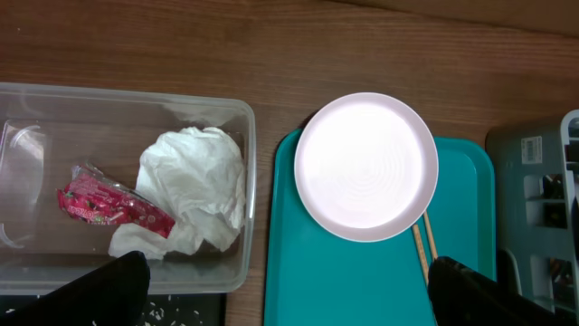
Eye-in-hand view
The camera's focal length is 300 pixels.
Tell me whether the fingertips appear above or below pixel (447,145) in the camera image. Below.
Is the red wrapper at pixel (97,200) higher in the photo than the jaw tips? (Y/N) Y.
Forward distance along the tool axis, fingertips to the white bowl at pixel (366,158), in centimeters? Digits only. 28.4
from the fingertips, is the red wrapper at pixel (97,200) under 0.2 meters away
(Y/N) N.
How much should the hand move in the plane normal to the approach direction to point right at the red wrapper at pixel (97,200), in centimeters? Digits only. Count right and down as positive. -21.6, +10.7
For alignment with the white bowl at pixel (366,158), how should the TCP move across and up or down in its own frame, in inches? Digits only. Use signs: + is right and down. +4.0, +3.6
